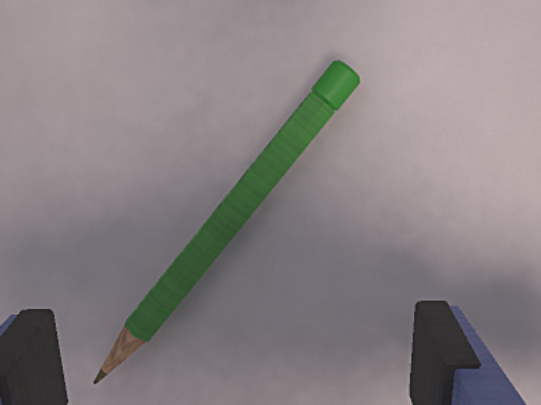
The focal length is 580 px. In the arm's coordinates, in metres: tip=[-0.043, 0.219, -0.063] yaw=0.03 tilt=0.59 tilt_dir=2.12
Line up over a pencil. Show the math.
Pencil: at (233, 210)
Where the gripper would land: (284, 339)
Error right in the picture ≈ -0.011 m
Error up in the picture ≈ 0.035 m
Picture right, in the arm's axes = (cos(yaw), sin(yaw)) = (cos(0.03), sin(0.03)) = (1.000, 0.030)
Picture up, in the arm's axes = (-sin(yaw), cos(yaw)) = (-0.030, 1.000)
Move = error right × picture right + error up × picture up = -0.011 × (1.000, 0.030) + 0.035 × (-0.030, 1.000) = (-0.012, 0.035) m
Target = tip + move = (-0.043, 0.219) + (-0.012, 0.035) = (-0.055, 0.254) m
Length of the move = √((-0.012)² + 0.035²) = 0.037 m
Lined up before moving (within 0.02 m)? 0.037 ≥ 0.02, so no
